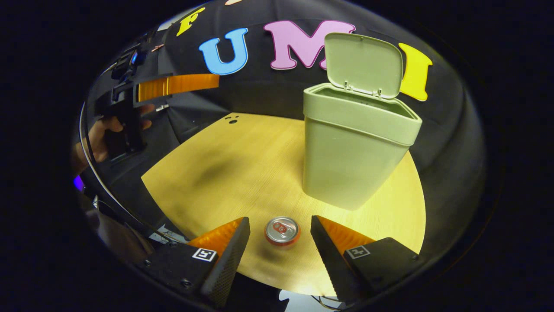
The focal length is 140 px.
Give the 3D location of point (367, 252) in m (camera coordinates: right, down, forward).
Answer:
(0.057, 0.066, 0.056)

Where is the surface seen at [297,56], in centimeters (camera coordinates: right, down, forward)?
(7.3, -44.7, 37.9)

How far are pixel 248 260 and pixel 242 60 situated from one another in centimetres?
79.7

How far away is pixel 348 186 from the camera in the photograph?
9.80 inches

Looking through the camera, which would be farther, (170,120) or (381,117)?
(170,120)

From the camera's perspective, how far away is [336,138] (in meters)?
0.194

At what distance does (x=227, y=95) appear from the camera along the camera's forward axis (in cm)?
72.0

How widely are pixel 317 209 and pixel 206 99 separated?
989 millimetres

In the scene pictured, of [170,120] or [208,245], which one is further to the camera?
[170,120]

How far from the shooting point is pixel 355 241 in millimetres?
81

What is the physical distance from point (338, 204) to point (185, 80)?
1.289 feet

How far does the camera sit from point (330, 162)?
23.7 cm

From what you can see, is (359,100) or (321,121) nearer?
(321,121)

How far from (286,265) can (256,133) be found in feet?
1.943

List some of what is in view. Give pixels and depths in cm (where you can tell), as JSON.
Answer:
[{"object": "bin", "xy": [355, 143], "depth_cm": 17.9}, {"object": "upright pop can", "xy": [282, 230]}]

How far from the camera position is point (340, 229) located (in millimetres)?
106

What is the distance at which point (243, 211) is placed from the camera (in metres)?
0.329

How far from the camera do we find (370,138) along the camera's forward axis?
15.7 centimetres
